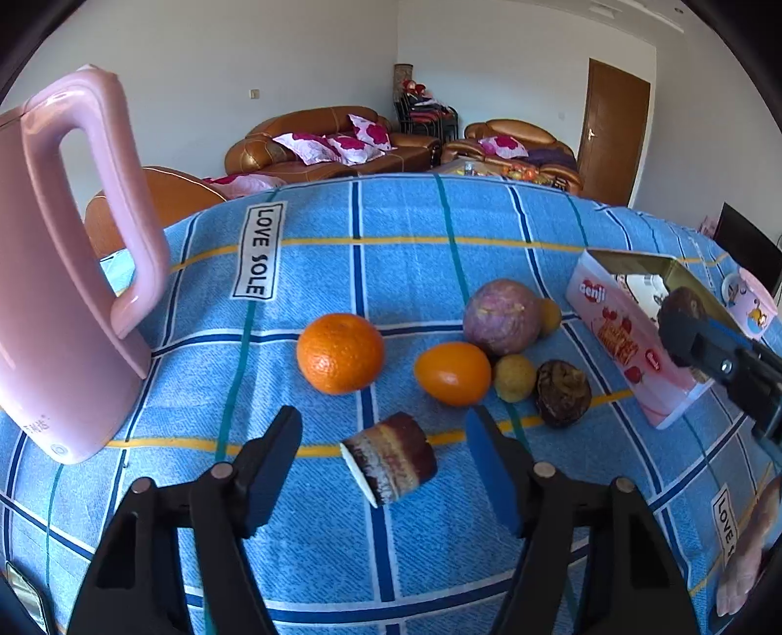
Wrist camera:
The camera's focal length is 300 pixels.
After rotating the image 360 degrees, does the larger orange at pixel (340,351) appear to the left of the purple fruit at pixel (503,311)? Answer: yes
To help a person at the camera spot the larger orange at pixel (340,351), should I tell them it's left or right of the purple fruit at pixel (503,311)? Answer: left
